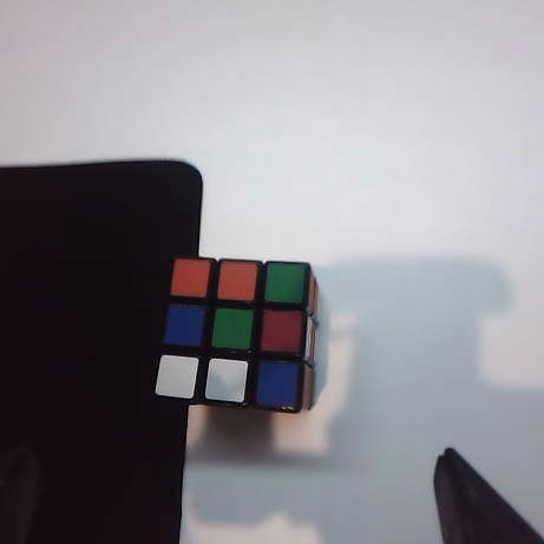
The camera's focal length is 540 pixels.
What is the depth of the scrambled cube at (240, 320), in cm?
20.3
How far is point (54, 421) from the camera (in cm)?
25.9
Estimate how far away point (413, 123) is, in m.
0.281
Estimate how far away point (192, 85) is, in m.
0.303
